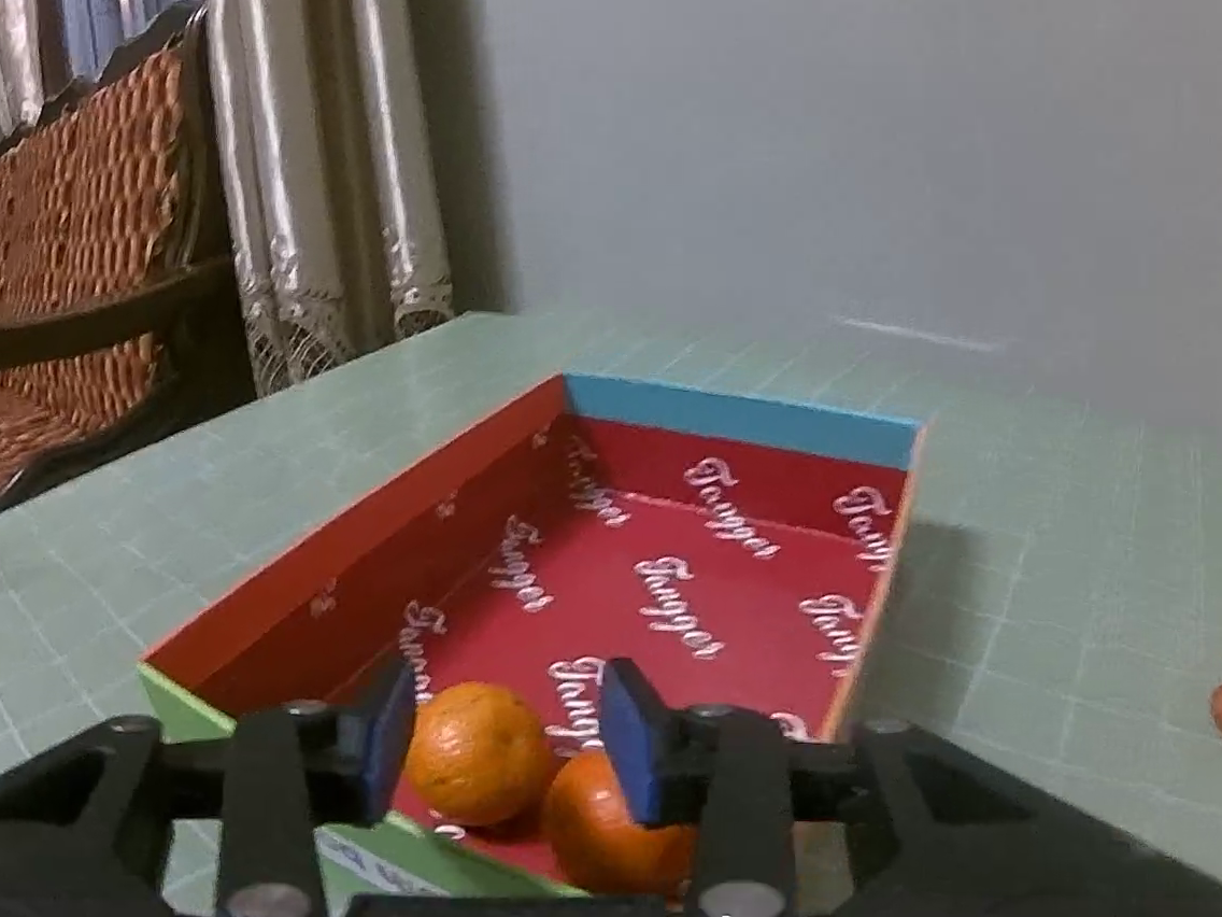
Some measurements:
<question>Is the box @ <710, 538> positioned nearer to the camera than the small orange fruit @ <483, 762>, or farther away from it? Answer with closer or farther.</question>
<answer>farther</answer>
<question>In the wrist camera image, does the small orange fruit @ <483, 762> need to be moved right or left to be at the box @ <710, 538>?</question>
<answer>right</answer>
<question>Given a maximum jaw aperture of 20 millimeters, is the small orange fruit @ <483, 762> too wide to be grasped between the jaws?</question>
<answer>yes</answer>
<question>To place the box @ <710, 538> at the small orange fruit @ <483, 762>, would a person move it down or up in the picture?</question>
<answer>down</answer>
